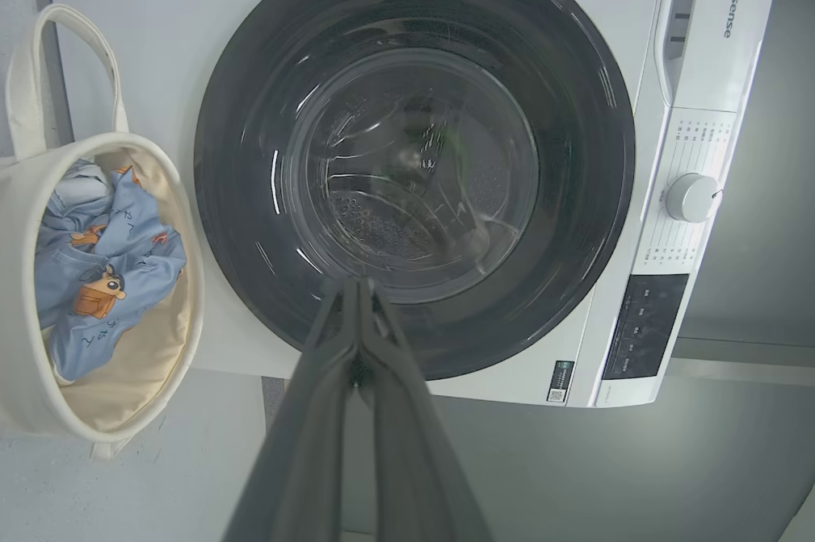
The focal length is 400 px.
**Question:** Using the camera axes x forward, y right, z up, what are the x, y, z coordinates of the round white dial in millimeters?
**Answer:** (438, 363, 85)

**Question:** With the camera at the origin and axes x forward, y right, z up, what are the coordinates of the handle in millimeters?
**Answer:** (306, -280, 130)

